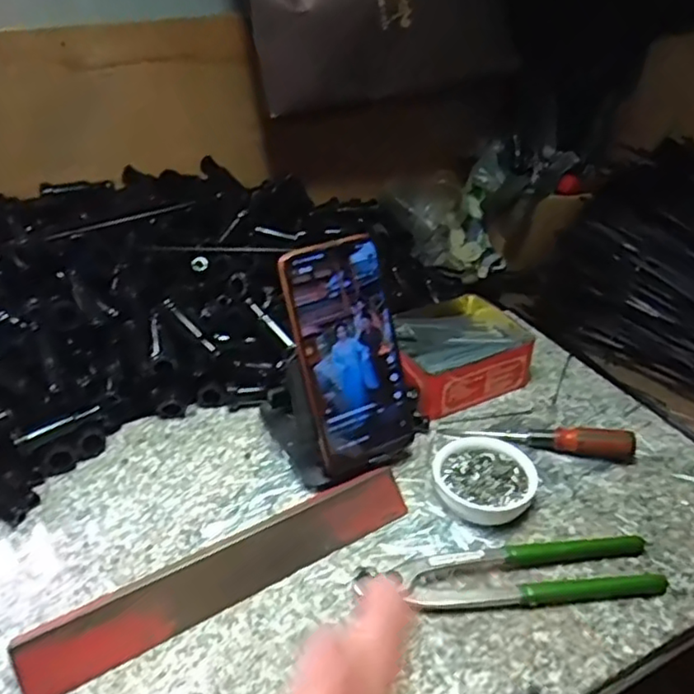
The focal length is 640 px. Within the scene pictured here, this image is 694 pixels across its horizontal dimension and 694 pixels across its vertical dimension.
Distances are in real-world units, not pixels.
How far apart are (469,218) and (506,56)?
20.2 cm

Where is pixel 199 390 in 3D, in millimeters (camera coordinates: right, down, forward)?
(-130, 38, 566)

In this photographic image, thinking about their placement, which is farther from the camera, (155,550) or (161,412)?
(161,412)

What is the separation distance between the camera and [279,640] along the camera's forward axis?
1.277ft

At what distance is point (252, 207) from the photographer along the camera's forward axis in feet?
2.373

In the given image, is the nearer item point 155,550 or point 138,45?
point 155,550

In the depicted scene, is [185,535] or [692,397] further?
[692,397]

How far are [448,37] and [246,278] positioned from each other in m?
0.419

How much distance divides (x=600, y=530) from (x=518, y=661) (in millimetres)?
126

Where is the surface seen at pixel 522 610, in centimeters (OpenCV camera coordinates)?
(11.1, 16.7, 40.6)

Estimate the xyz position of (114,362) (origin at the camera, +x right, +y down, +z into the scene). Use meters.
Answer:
(-0.198, 0.013, 0.547)

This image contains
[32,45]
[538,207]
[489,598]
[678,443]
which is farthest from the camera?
[538,207]

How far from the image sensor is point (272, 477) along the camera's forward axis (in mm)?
503

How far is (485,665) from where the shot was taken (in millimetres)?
378

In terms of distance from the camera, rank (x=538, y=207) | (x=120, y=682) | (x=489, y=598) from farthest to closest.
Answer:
(x=538, y=207)
(x=489, y=598)
(x=120, y=682)

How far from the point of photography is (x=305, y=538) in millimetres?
450

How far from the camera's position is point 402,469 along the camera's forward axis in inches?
20.00

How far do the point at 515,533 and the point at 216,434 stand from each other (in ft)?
0.835

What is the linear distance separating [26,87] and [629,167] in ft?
2.235

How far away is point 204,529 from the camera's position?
460mm

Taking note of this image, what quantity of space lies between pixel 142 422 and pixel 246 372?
0.099 m

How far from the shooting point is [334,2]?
0.623 meters

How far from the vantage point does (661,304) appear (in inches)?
26.25
